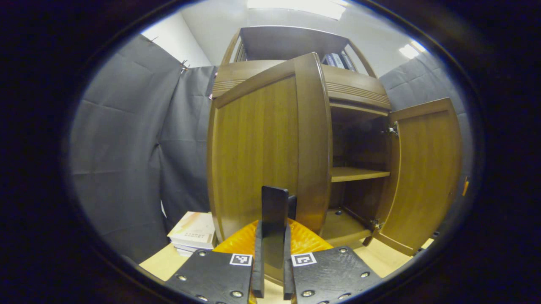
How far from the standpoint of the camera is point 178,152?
79.8 centimetres

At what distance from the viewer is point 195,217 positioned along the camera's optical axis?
52.8 centimetres

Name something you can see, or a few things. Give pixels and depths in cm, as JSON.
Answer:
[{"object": "stacked books", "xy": [193, 231], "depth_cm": 38.6}]

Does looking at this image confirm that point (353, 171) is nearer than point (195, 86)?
Yes

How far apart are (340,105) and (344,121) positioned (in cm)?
25.1

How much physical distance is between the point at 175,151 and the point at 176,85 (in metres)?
0.708

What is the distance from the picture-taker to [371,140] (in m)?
0.442

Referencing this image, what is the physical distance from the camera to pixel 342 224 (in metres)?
0.468

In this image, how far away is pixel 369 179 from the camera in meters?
0.453

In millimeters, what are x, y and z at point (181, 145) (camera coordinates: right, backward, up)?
(-625, -813, 69)

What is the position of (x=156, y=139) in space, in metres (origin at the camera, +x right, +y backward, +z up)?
(-0.782, -0.690, 0.114)

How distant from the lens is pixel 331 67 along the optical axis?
1.092 ft

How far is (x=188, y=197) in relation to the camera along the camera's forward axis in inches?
31.46

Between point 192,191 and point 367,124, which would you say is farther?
point 192,191

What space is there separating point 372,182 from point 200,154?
1.018 meters

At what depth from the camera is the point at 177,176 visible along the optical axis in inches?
30.58

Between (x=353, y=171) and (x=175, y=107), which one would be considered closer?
(x=353, y=171)

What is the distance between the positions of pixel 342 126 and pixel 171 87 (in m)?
1.339
